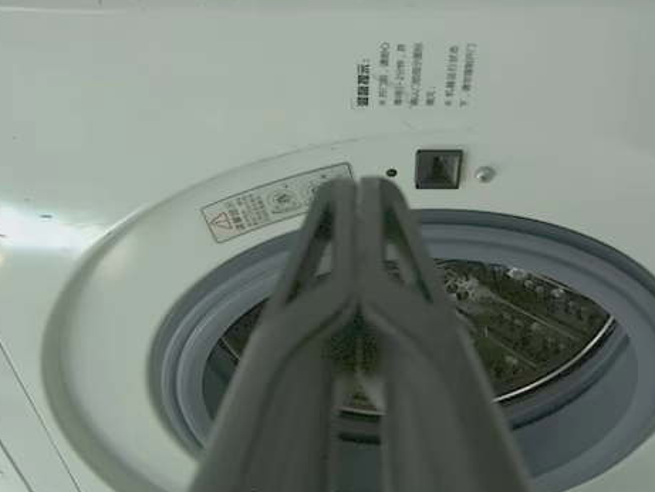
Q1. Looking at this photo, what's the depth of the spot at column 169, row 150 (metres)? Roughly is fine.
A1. Around 0.31 m.

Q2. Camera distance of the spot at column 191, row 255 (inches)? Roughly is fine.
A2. Around 15 in.

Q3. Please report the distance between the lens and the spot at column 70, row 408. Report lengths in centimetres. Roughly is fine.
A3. Around 48 cm.

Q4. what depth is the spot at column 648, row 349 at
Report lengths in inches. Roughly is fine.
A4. Around 17 in.

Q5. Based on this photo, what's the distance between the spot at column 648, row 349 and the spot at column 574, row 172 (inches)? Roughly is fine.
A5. Around 6 in.

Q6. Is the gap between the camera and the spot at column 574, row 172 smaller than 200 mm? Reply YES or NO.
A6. NO.

